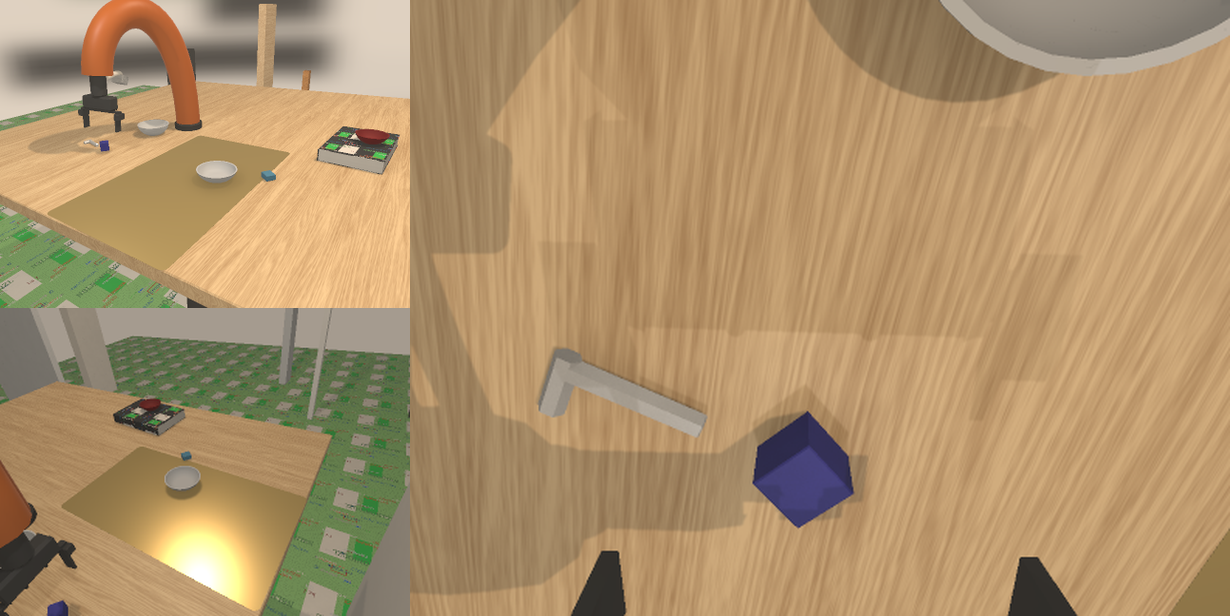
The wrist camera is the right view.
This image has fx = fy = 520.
Q: how far are the fingertips from the hex key (millimeters)?
Close to 90 millimeters.
Q: how far are the fingertips from the cube (millimeters)?
Close to 38 millimeters.
